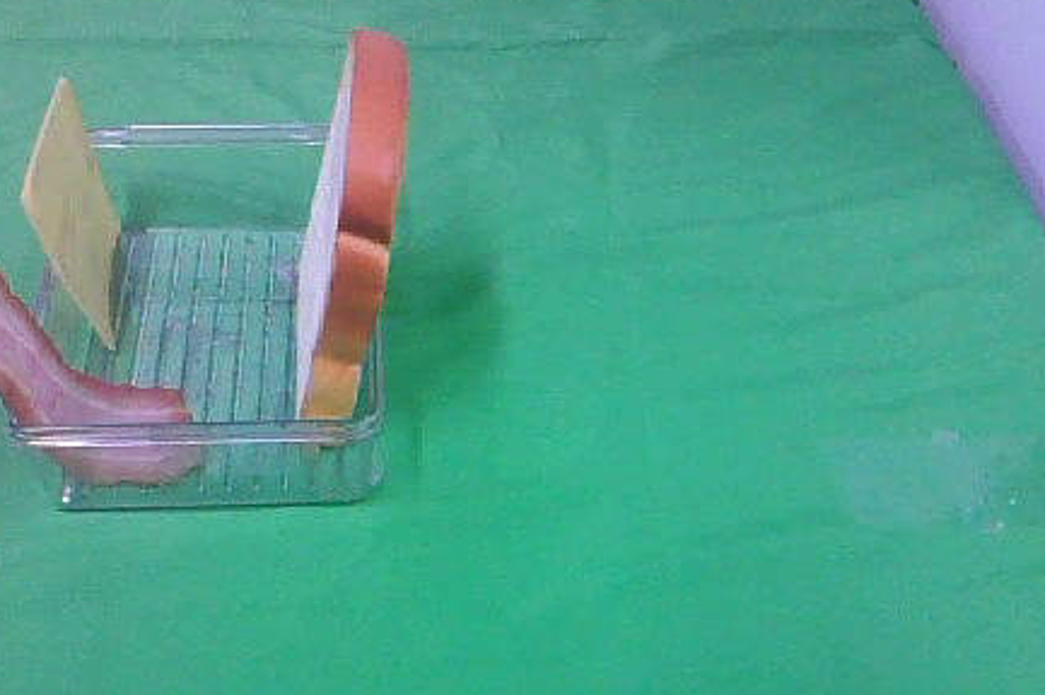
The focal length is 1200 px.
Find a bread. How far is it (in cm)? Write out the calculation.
Position in the image: (346, 249)
Edge pixels: (319, 416), (382, 35)
Size in the image = √((382 - 319)² + (416 - 35)²) = 386 px
Real size ≈ 13.9 cm
Depth = focal length × real size / size in the image = 1200 × 13.9 / 386 = 43.2 cm
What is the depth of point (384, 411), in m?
0.497
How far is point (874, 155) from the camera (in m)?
0.618
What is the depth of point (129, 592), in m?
0.437
